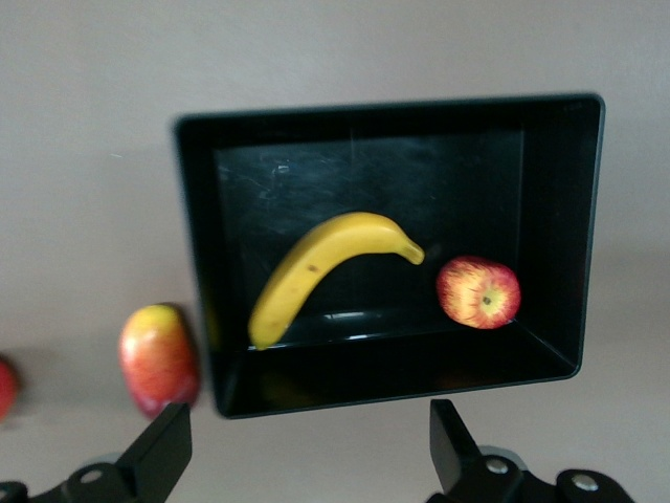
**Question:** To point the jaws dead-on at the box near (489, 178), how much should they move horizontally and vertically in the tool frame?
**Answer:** 6.5 inches to the right, 4.7 inches up

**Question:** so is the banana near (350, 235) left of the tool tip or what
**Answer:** No

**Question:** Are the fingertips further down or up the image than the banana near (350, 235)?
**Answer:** Down

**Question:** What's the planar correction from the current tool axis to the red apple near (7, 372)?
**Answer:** 12.1 inches to the left, 2.7 inches down

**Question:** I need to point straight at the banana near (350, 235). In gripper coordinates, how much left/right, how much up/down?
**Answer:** 0.8 inches to the right, 2.5 inches up

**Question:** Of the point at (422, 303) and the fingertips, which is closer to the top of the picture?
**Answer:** The point at (422, 303)

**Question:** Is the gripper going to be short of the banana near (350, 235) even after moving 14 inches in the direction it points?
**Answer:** No

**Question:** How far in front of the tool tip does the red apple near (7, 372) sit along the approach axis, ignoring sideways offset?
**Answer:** 8.6 inches

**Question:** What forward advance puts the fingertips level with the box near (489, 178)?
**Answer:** 10.2 inches

